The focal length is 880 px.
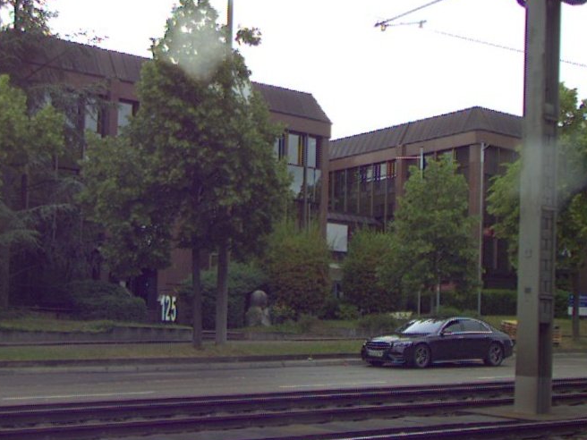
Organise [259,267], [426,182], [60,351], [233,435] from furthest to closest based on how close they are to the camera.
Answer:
1. [259,267]
2. [426,182]
3. [60,351]
4. [233,435]

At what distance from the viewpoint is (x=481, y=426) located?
10.2 m

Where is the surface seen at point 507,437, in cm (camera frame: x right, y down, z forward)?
(230, 231, 1013)

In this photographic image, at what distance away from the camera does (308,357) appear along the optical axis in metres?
26.9

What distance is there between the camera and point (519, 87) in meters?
12.8

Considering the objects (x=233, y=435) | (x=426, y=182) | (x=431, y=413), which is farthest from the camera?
(x=426, y=182)

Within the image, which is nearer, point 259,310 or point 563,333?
point 259,310

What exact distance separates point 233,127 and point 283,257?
1129cm

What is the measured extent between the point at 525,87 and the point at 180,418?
6.46 m

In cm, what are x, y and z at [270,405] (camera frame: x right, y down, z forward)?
(-34, 251, 1241)

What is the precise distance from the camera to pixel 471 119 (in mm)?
51188

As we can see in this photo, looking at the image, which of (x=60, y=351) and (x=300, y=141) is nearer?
(x=60, y=351)

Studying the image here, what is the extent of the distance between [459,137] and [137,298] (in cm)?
2375

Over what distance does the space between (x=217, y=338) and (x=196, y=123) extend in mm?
6313

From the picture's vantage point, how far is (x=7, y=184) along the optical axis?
30.4 m

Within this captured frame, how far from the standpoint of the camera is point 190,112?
963 inches

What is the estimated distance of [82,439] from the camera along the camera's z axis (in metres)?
8.02

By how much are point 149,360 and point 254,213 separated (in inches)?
194

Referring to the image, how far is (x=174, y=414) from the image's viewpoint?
9.79 meters

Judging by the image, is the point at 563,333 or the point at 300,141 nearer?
the point at 563,333

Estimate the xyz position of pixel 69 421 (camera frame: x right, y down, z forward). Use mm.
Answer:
(-2367, 2051, 9012)

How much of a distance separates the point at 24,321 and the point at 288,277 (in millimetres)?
12057

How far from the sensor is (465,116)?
5145 cm
